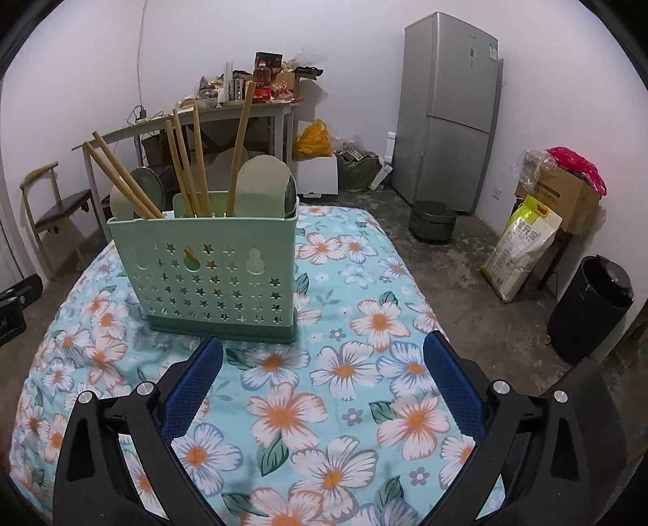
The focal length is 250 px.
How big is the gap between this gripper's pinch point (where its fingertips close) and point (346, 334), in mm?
136

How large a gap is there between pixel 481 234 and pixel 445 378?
1.936 m

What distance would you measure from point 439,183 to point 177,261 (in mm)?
1929

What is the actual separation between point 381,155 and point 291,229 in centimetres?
219.4

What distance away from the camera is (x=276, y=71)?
137.5 centimetres

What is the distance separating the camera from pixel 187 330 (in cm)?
24.1

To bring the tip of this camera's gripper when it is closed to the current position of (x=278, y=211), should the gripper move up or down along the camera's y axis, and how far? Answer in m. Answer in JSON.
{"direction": "up", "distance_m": 0.084}

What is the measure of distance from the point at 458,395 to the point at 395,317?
0.682 ft

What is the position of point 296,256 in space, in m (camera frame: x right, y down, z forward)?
(-0.034, -0.016, 0.348)

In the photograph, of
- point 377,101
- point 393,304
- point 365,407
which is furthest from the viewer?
point 377,101

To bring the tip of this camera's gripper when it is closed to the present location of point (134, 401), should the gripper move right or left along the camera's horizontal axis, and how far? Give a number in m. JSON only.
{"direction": "left", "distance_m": 0.059}

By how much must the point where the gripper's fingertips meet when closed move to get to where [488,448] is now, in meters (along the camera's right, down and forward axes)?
(0.041, 0.008, -0.091)

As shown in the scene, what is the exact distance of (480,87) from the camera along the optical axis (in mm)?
1181

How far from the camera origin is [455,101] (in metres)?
1.279

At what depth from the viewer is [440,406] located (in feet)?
0.619

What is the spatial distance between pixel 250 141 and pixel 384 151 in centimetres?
117.2

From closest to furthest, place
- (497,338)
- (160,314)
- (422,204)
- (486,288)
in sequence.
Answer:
(160,314), (497,338), (486,288), (422,204)

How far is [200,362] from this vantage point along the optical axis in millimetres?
86

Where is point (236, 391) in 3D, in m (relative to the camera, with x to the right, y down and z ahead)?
(-0.077, 0.113, 0.198)

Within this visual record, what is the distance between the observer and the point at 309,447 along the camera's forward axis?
16.2cm

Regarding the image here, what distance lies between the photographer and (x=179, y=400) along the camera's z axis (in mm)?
65

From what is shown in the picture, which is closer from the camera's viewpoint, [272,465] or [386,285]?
[272,465]

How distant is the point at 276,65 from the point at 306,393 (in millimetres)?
1973

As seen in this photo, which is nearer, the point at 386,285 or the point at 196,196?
the point at 196,196

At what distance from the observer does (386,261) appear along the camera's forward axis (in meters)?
0.368

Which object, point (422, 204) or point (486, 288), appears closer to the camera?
point (486, 288)

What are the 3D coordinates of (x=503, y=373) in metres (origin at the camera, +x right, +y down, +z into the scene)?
(0.702, 0.408, 0.704)
